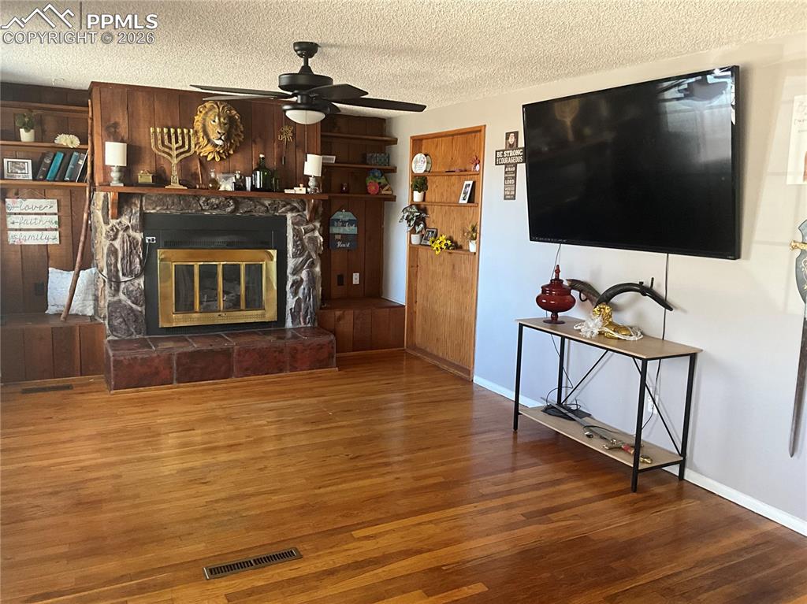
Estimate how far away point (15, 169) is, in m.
5.566
